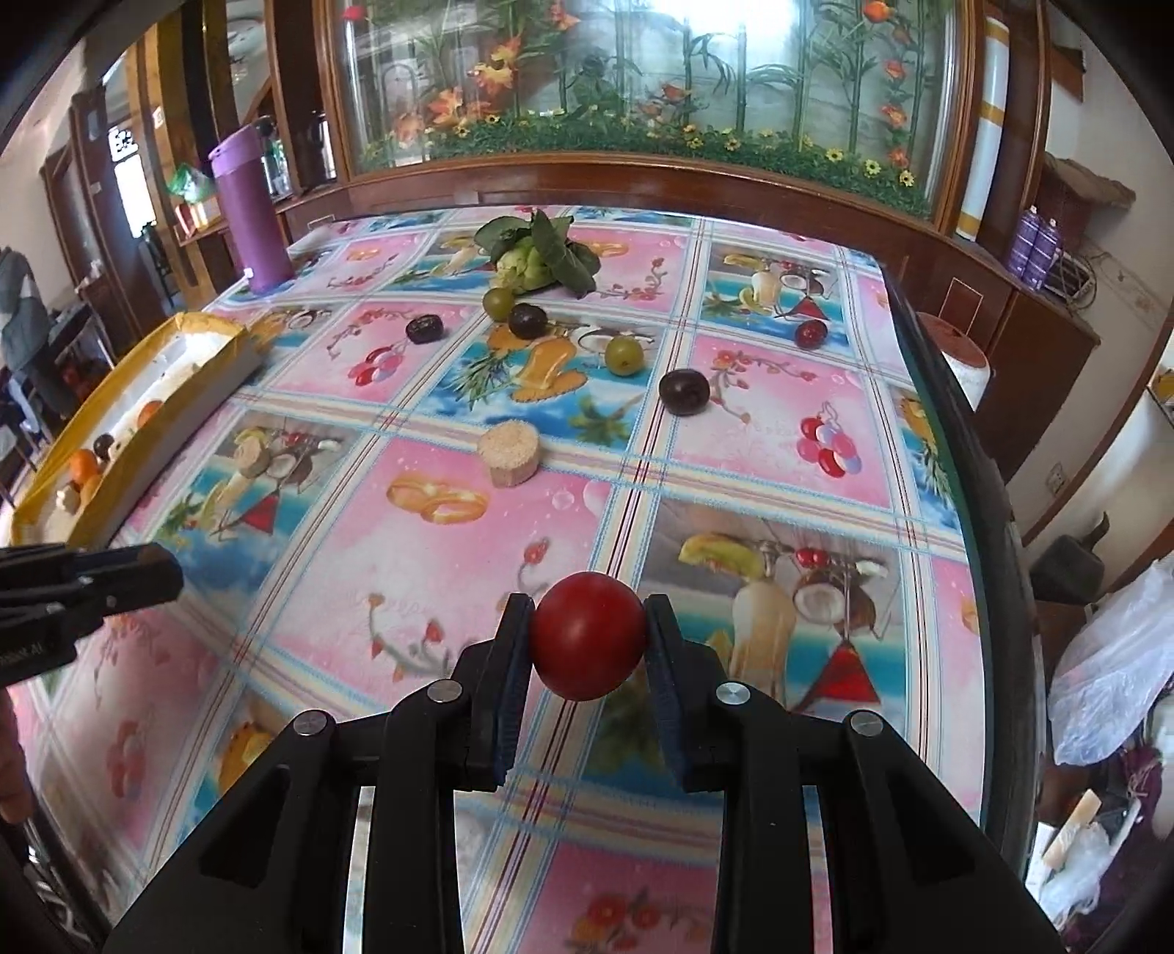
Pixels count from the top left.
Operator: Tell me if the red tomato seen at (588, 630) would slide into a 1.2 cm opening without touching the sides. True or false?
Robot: False.
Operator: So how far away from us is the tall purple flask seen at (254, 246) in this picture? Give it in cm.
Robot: ~37.8 cm.
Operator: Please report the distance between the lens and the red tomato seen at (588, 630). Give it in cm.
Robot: ~10.4 cm.
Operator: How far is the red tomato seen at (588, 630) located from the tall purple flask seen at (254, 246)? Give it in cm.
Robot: ~58.4 cm.
